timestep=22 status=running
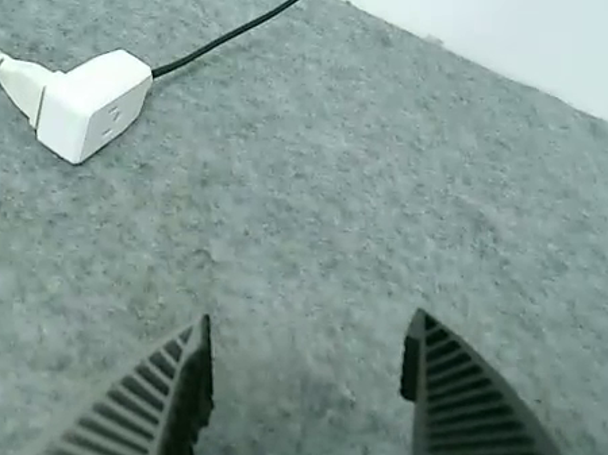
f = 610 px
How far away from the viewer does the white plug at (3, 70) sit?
0.199 metres
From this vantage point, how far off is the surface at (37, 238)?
0.185 metres
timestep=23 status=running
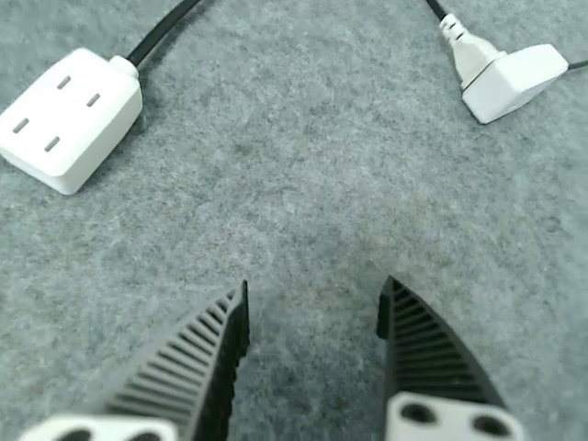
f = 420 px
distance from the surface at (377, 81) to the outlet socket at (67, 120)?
0.127 metres
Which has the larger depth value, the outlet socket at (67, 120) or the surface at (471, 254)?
The surface at (471, 254)
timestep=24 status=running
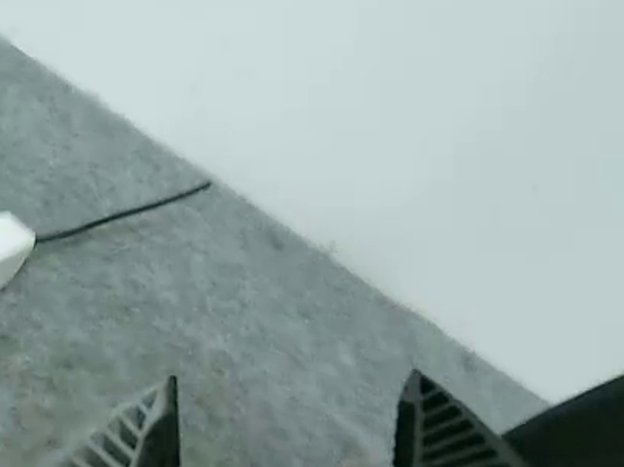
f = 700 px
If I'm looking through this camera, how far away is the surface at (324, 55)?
0.450 metres
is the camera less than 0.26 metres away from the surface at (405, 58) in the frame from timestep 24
Nope
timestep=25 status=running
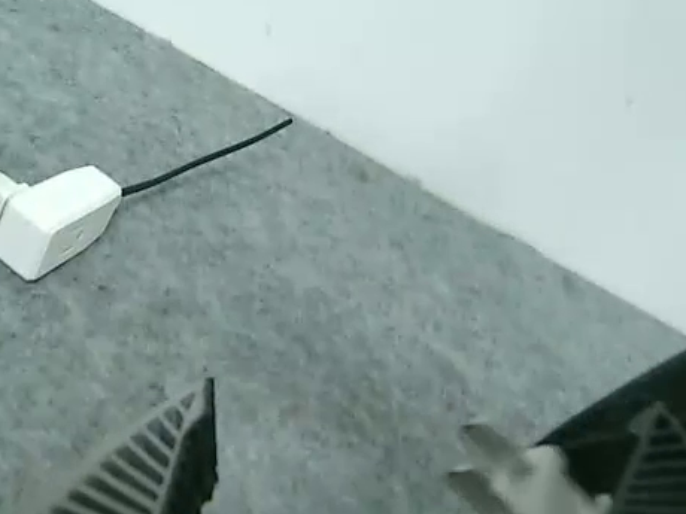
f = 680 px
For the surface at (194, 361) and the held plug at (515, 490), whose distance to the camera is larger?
The surface at (194, 361)
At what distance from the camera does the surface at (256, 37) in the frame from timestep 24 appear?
0.445 metres
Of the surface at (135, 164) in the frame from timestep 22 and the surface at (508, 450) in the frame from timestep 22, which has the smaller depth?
The surface at (508, 450) in the frame from timestep 22
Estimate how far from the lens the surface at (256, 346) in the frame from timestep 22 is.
0.199 metres
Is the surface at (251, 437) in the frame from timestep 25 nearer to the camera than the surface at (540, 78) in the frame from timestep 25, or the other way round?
The surface at (251, 437) in the frame from timestep 25
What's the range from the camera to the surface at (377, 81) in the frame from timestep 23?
0.187 metres
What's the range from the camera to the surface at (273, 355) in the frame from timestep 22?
0.201 metres
